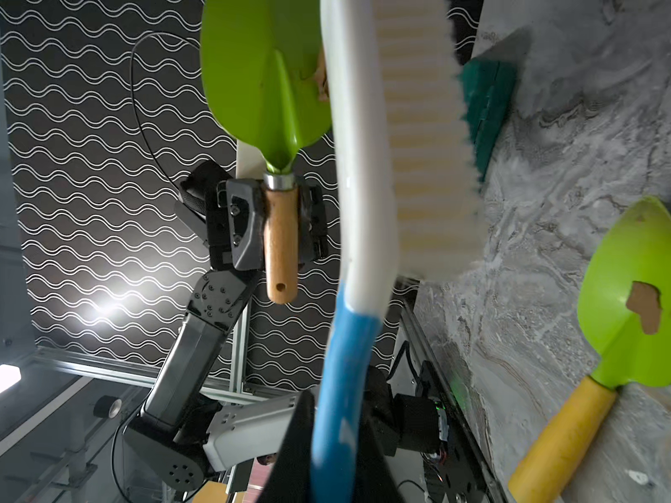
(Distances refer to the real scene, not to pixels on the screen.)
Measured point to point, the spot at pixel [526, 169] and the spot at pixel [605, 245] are 138 millimeters apart.
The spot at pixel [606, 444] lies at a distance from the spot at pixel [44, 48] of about 983 millimeters.
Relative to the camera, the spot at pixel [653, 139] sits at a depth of 183 millimeters.
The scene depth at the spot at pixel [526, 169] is 303 millimeters.
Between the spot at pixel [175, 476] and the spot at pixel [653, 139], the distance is 589 millimeters.
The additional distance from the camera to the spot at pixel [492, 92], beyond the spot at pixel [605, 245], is 149 millimeters.
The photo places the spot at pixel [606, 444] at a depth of 189 millimeters.
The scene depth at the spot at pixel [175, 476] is 387 millimeters.
